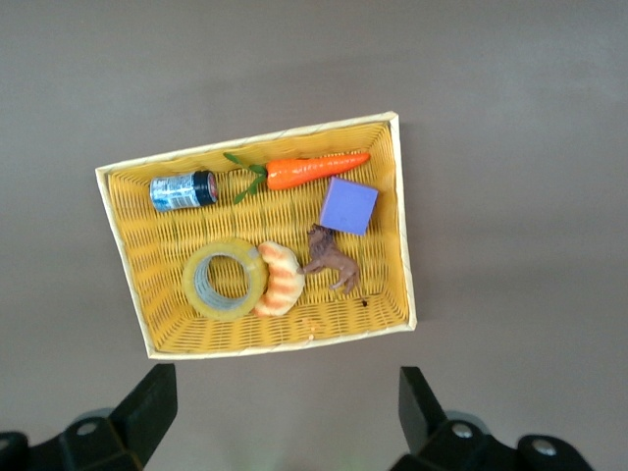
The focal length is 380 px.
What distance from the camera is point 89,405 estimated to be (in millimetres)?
634

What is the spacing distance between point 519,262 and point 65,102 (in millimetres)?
696

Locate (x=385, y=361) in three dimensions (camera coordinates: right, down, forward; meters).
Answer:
(0.109, 0.198, 0.604)

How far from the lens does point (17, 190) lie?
557 mm

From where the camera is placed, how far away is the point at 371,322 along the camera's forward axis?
21.11 inches

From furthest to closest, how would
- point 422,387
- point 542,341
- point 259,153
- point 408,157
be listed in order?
point 542,341, point 408,157, point 259,153, point 422,387

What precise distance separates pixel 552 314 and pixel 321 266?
1.203ft

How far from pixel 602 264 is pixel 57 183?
2.682 ft

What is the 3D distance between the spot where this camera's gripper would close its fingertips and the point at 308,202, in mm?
401

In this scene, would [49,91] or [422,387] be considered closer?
[422,387]

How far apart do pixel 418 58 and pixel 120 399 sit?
0.70 meters

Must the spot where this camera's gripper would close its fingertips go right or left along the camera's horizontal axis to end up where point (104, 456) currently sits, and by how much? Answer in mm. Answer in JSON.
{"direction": "left", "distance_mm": 42}

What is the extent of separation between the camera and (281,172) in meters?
0.51

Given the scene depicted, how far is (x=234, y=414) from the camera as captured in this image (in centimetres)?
63.3

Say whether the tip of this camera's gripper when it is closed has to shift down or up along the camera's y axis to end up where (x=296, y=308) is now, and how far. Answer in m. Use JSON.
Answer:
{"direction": "down", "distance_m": 0.049}

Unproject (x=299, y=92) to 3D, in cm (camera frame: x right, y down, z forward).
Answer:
(-2.3, -19.8, 52.0)

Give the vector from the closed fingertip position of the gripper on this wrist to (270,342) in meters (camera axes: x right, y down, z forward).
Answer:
(-0.055, 0.092, 0.380)

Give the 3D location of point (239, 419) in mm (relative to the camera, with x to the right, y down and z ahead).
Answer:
(-129, 307, 635)

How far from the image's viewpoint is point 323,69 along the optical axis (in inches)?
20.20

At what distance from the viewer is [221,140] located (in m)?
0.54

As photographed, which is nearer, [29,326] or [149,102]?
[149,102]

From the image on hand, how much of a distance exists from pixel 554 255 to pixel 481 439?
55.4cm

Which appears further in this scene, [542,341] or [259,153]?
[542,341]

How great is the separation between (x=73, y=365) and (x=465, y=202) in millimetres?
672

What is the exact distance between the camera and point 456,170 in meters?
0.54

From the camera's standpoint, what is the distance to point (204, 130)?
53.4 centimetres

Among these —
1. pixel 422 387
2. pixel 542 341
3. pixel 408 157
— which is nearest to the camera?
pixel 422 387
